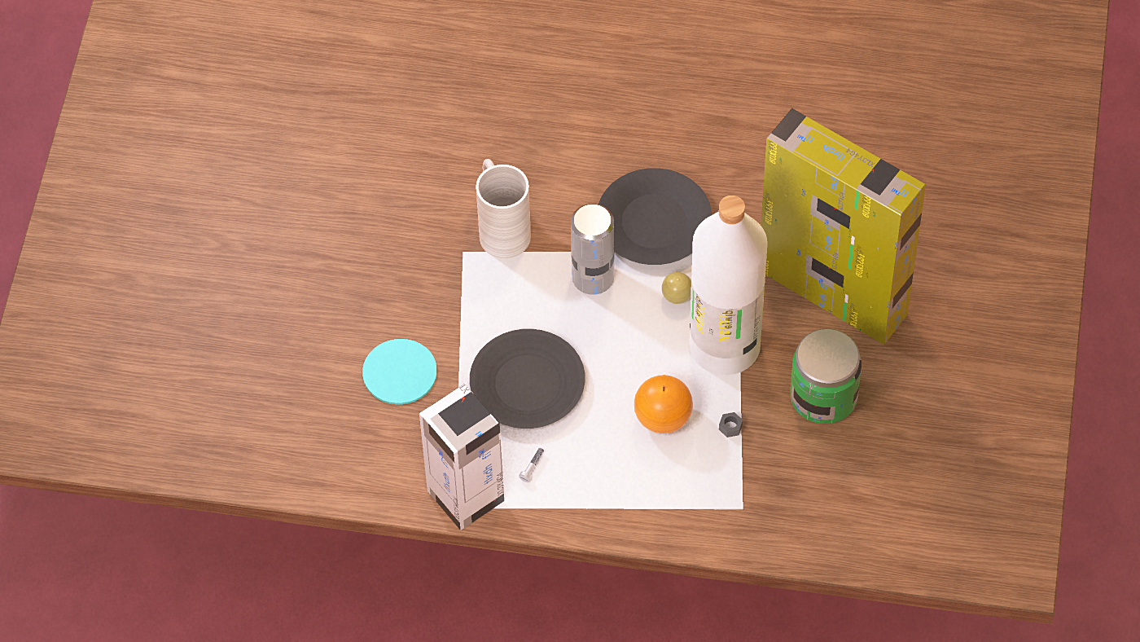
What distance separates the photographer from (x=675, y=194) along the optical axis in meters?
4.235

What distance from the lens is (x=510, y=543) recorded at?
399.1 centimetres

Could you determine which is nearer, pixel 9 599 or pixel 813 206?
pixel 813 206

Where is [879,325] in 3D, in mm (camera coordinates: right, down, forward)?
(380, 5, 4095)

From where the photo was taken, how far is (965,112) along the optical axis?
14.126 feet

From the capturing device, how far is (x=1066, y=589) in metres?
4.656

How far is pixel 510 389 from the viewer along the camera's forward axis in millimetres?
4094

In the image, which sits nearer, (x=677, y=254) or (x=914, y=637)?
(x=677, y=254)

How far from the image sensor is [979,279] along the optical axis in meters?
4.174

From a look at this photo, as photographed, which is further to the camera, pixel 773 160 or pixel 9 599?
pixel 9 599

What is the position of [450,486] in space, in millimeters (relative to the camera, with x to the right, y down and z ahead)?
(-140, 195, 3925)

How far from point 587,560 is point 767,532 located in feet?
0.715

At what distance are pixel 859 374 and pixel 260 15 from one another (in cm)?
97.0

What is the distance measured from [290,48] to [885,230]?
0.901 m

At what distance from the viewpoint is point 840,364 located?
13.108ft

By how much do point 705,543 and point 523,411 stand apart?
0.284 m

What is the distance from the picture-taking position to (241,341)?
4140mm

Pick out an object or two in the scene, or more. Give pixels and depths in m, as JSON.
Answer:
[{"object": "bolt", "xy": [531, 466], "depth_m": 4.028}, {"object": "mug", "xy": [503, 210], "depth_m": 4.104}]
